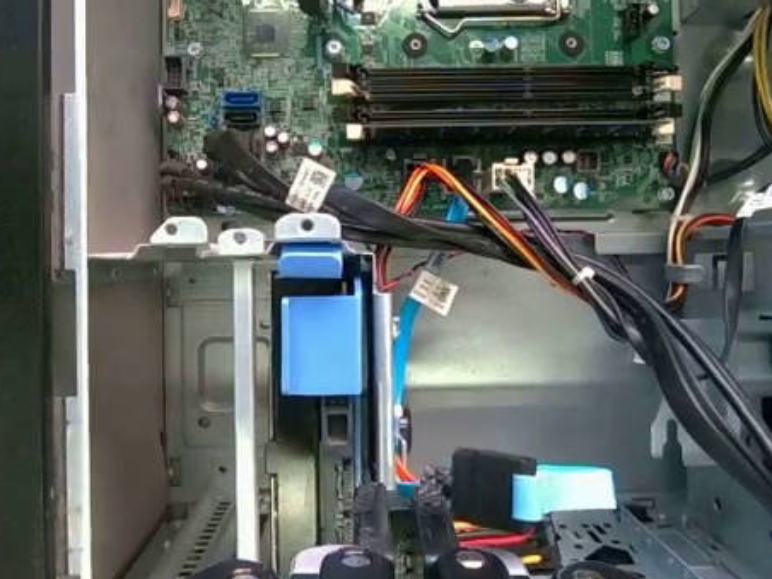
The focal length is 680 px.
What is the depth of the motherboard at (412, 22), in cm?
32.7
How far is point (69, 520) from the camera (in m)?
0.17
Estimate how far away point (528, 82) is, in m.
0.32
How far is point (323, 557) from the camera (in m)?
0.12
